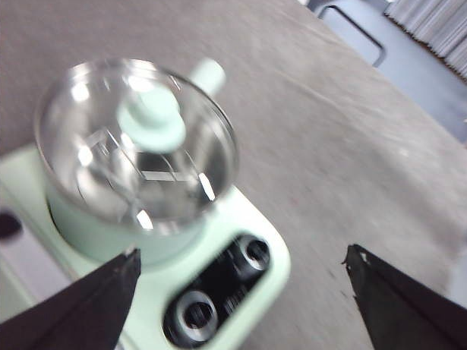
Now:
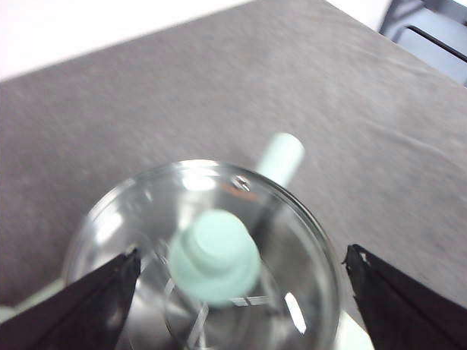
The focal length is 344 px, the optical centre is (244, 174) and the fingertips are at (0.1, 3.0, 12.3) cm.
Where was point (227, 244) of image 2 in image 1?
[163, 108]
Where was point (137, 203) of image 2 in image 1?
[98, 87]
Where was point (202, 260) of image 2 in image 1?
[145, 114]
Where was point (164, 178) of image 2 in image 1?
[118, 71]
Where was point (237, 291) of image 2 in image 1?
[165, 142]
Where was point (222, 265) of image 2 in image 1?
[158, 119]
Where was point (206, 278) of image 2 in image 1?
[145, 129]
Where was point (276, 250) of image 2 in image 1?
[199, 147]
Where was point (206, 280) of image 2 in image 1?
[144, 130]
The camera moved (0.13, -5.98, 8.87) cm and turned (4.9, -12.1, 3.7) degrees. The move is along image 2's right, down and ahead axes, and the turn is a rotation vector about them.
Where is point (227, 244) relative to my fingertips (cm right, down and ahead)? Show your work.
Same point in image 1: (163, 108)
Lens distortion: small
Without the rotation = (163, 108) rotated by (-4.9, 12.1, -3.7) degrees = (235, 142)
Parallax in y = 142 - 244 = -102 px
Pixels from centre = 142 - 174 = -32 px
Depth = (focal length * move down - pixels from centre * move ahead) / parallax = (344 * (-5.98) - (-32) * 8.87) / (-102) = (-2057.12 - (-283.84)) / (-102) = -1773.28 / (-102) = 17.4 cm
Right of the camera = (x - centre x) * depth / focal length = (227 - 244) * 17.4 / 344 = -0.9 cm
Down from the camera = (y - centre y) * depth / focal length = (244 - 174) * 17.4 / 344 = 3.5 cm
From the fingertips = (right, down, depth) - fingertips = (-0.9, 3.5, 17.4) - (0.1, 3.0, 12.3) = (-1.0, 0.5, 5.1) cm
Would closing now pinch that exact spot? no
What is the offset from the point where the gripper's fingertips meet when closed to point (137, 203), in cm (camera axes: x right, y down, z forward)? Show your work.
Same point in image 1: (98, 87)
Lens distortion: small
Without the rotation = (98, 87) rotated by (-4.9, 12.1, -3.7) degrees = (175, 129)
Parallax in y = 129 - 203 = -74 px
Pixels from centre = 129 - 174 = -45 px
Depth = (focal length * move down - pixels from centre * move ahead) / parallax = (344 * (-5.98) - (-45) * 8.87) / (-74) = (-2057.12 - (-399.15)) / (-74) = -1657.97 / (-74) = 22.4 cm
Right of the camera = (x - centre x) * depth / focal length = (137 - 244) * 22.4 / 344 = -7.0 cm
Down from the camera = (y - centre y) * depth / focal length = (203 - 174) * 22.4 / 344 = 1.9 cm
From the fingertips = (right, down, depth) - fingertips = (-7.0, 1.9, 22.4) - (0.1, 3.0, 12.3) = (-7.1, -1.1, 10.1) cm
Would closing now pinch that exact spot? no
